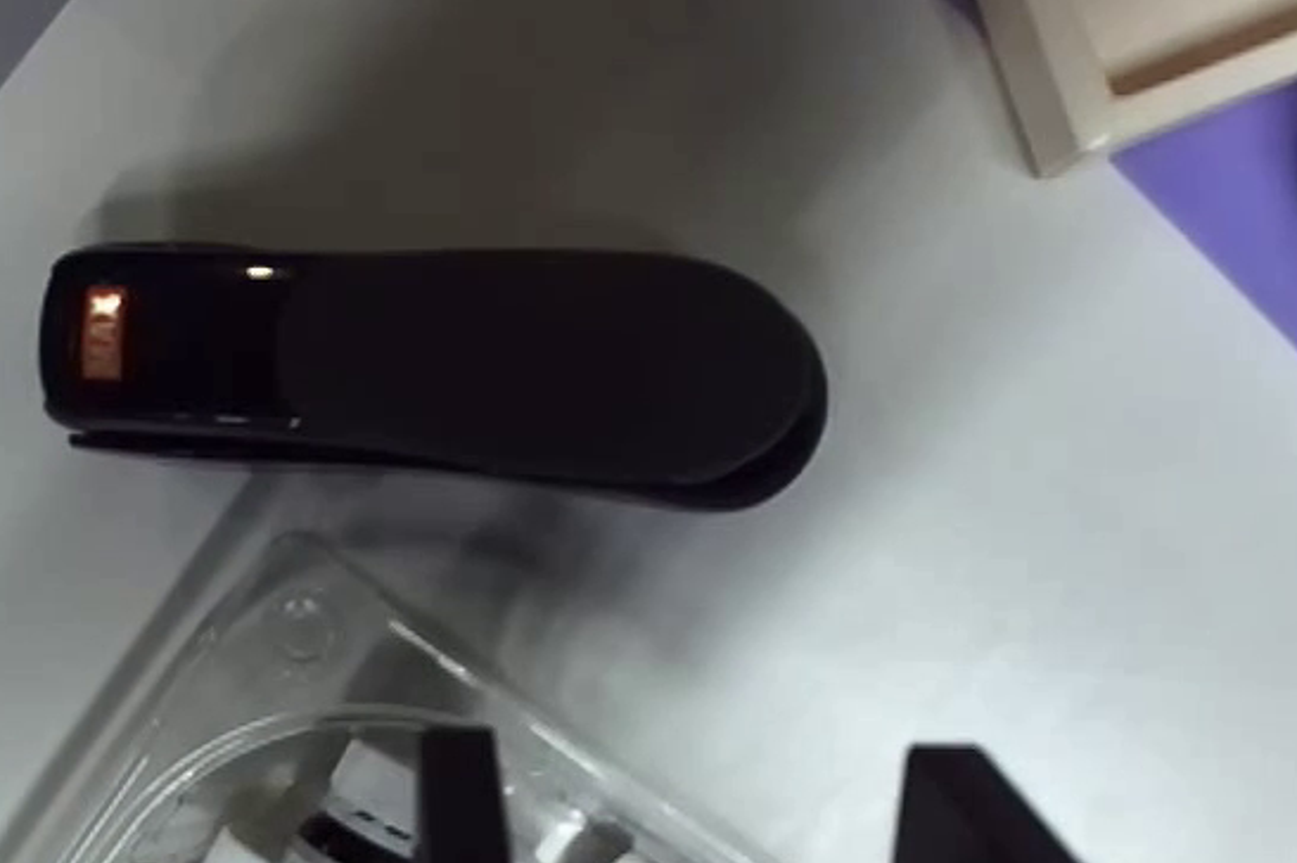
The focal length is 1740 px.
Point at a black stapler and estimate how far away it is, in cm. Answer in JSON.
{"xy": [610, 375], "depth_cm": 27.0}
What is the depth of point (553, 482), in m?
0.275
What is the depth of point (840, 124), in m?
0.312
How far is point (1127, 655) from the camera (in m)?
0.313
